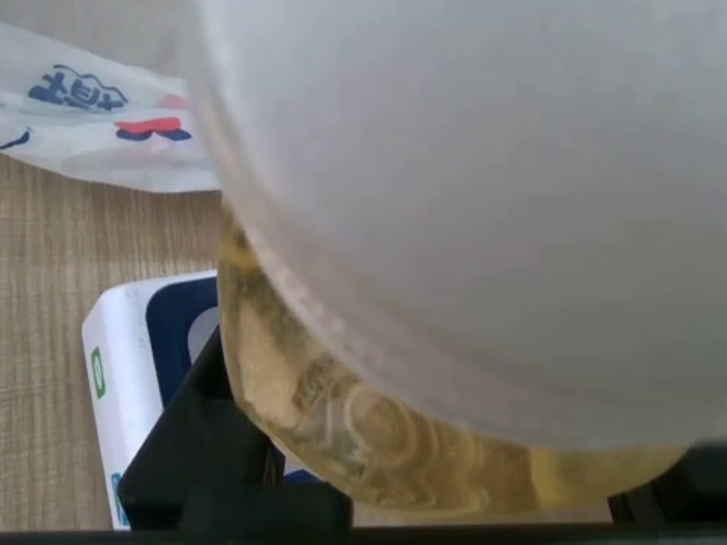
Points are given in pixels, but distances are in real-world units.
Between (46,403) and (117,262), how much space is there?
6.3 centimetres

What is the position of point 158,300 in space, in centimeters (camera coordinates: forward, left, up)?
(16.9, 6.9, -0.9)

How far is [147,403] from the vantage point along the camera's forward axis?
0.509 feet

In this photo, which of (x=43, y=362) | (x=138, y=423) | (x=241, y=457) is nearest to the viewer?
(x=241, y=457)

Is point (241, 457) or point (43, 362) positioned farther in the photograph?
point (43, 362)

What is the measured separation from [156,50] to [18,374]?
0.571 ft

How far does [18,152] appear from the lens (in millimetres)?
189

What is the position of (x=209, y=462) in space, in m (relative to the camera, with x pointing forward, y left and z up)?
(0.076, 0.023, -0.029)

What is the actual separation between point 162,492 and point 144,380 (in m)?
0.092

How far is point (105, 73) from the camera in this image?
0.791 ft

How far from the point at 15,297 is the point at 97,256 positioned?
0.110 ft

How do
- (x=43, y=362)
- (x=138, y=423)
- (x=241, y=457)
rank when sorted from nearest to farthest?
1. (x=241, y=457)
2. (x=138, y=423)
3. (x=43, y=362)

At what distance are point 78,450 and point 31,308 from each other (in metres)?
0.058

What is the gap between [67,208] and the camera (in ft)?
0.707

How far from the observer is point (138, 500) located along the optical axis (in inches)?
2.87

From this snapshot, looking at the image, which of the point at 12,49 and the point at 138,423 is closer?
the point at 138,423

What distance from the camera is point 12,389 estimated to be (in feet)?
0.603

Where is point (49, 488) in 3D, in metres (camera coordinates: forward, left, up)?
(0.179, 0.112, -0.077)

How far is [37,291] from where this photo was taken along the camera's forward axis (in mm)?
198

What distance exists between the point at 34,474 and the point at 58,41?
19.0 cm

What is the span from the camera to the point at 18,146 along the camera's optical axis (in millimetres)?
187

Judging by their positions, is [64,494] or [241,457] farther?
[64,494]

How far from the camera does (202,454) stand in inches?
3.07
